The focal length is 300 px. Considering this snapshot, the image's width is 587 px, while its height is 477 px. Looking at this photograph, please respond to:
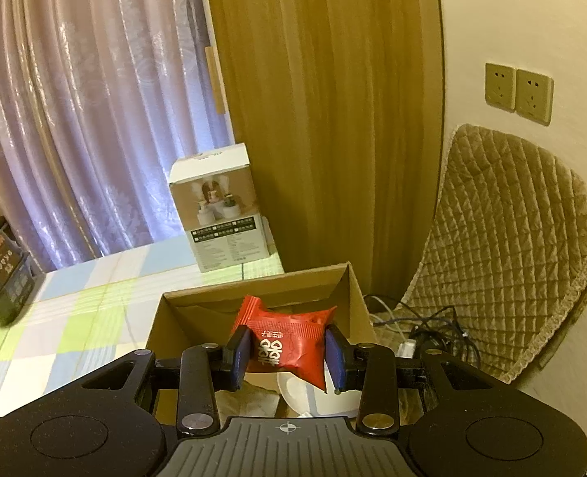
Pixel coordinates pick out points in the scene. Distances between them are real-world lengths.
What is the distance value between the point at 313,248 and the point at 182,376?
70.8 centimetres

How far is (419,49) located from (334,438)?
0.748m

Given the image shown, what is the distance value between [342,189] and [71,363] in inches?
26.18

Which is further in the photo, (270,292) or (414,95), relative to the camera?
(414,95)

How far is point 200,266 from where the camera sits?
54.4cm

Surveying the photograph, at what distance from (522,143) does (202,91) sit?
1.243 metres

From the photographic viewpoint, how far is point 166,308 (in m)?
0.325

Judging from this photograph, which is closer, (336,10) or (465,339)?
(336,10)

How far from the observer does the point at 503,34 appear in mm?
392

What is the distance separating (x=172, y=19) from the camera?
102.2 cm

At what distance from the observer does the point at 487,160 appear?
50.6cm

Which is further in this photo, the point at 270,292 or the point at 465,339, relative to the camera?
the point at 465,339

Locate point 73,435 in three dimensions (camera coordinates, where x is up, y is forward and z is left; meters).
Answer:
(-0.038, 0.040, 0.044)

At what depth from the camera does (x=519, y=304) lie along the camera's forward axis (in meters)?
0.451

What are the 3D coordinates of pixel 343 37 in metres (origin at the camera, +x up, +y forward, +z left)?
(0.405, 0.525, -0.103)

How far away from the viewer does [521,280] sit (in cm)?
44.8

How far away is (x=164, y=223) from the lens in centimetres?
154.4

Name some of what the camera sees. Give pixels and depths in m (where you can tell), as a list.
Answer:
- cables (433,328)
- red snack packet (288,340): 0.131 m
